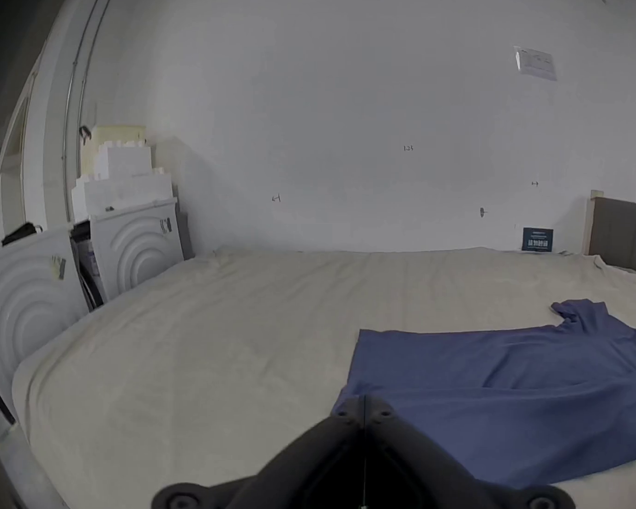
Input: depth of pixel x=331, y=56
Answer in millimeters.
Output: Approx. 1033 mm
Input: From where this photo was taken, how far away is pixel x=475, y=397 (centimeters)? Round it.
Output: Approx. 27 cm
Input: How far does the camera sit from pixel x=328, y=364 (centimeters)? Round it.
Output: Approx. 40 cm
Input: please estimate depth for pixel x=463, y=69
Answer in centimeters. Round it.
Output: Approx. 87 cm
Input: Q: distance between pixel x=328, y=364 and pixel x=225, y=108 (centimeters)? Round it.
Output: Approx. 140 cm
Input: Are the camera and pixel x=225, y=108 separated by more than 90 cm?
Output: Yes
